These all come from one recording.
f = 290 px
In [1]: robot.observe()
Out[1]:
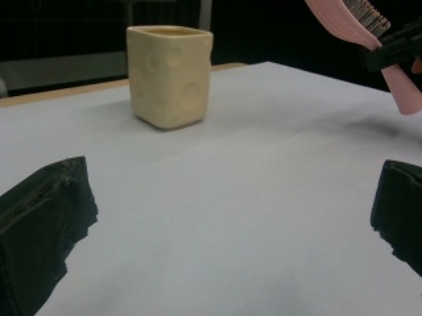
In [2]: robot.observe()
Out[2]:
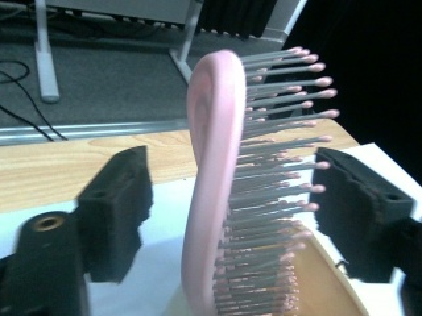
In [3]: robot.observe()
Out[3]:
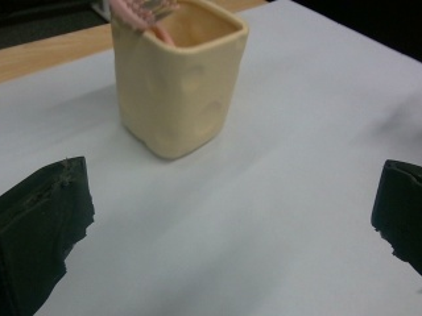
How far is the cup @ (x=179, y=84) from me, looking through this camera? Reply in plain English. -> From the lens, the cup @ (x=179, y=84) is about 19.3 centimetres away.
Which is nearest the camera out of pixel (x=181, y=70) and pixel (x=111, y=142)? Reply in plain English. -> Comparing pixel (x=181, y=70) with pixel (x=111, y=142), the nearer to the camera is pixel (x=181, y=70).
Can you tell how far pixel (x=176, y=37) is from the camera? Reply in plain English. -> The camera sees pixel (x=176, y=37) at a depth of 25.9 centimetres.
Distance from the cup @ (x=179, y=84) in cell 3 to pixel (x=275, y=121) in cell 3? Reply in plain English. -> The Euclidean distance from pixel (x=275, y=121) in cell 3 to the cup @ (x=179, y=84) in cell 3 measures 16.1 centimetres.
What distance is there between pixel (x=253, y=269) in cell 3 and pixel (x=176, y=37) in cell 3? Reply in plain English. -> Taking depth into account, pixel (x=253, y=269) in cell 3 and pixel (x=176, y=37) in cell 3 are 20.7 centimetres apart.
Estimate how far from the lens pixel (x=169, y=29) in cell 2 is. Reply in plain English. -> The distance between the lens and pixel (x=169, y=29) in cell 2 is 206.0 centimetres.
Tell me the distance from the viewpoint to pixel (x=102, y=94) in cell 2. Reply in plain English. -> Pixel (x=102, y=94) in cell 2 is at a depth of 135.5 centimetres.
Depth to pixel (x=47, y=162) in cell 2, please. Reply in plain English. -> Looking through the camera, pixel (x=47, y=162) in cell 2 is about 30.1 centimetres away.
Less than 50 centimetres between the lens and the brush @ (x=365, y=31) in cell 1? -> Yes.
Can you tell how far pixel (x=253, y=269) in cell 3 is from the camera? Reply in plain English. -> The distance between the lens and pixel (x=253, y=269) in cell 3 is 20.8 centimetres.
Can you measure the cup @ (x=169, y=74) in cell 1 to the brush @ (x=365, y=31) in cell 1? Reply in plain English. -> Measured point to point, the cup @ (x=169, y=74) in cell 1 and the brush @ (x=365, y=31) in cell 1 are 22.1 centimetres apart.
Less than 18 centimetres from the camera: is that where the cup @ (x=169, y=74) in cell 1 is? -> No.
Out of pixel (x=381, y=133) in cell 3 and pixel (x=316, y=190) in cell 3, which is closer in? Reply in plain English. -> Between pixel (x=381, y=133) in cell 3 and pixel (x=316, y=190) in cell 3, the one that comes first in depth is pixel (x=316, y=190) in cell 3.
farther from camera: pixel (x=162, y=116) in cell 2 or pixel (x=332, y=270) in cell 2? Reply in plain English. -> Comparing pixel (x=162, y=116) in cell 2 with pixel (x=332, y=270) in cell 2, the object at greater depth is pixel (x=162, y=116) in cell 2.
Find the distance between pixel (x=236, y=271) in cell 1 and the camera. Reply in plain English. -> Looking through the camera, pixel (x=236, y=271) in cell 1 is about 18.6 centimetres away.
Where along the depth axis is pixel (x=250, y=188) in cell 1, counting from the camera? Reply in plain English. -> Pixel (x=250, y=188) in cell 1 sits 26.6 centimetres from the camera.
